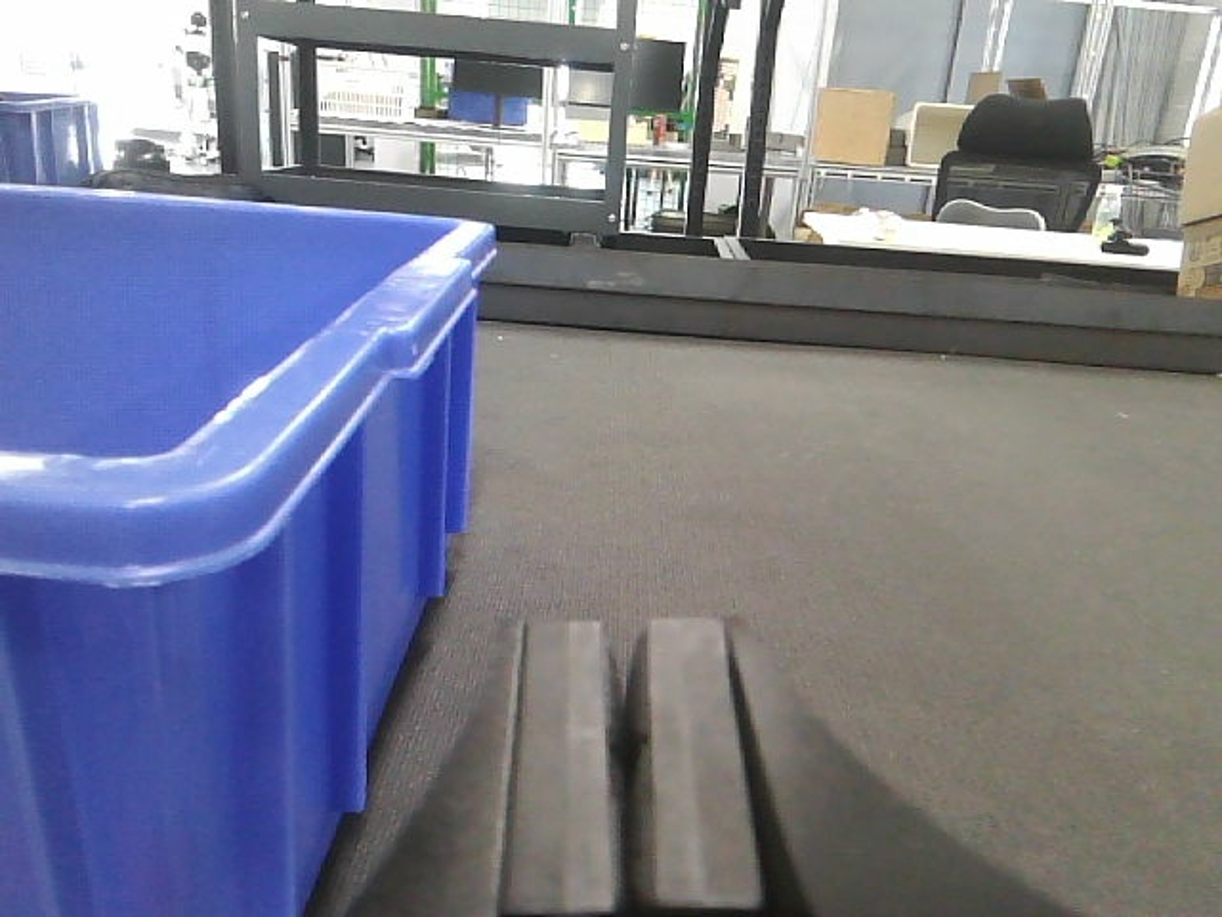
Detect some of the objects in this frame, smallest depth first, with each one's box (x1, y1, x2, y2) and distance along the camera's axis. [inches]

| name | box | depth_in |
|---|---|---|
| blue plastic bin | [0, 185, 493, 917] | 7.1 |
| cardboard box | [1178, 109, 1222, 300] | 45.9 |
| blue plastic bin | [0, 92, 103, 185] | 58.8 |
| black office chair | [934, 96, 1102, 231] | 120.3 |

